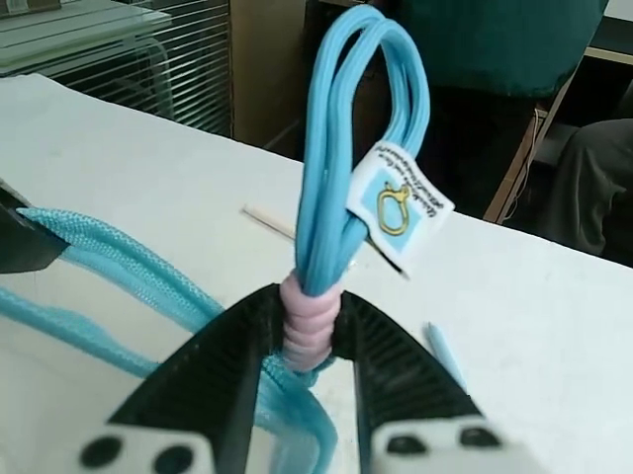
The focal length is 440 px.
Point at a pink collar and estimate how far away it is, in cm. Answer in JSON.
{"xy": [309, 336], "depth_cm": 13.2}
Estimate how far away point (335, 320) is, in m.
0.132
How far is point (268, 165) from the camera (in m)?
0.468
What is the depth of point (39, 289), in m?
0.329
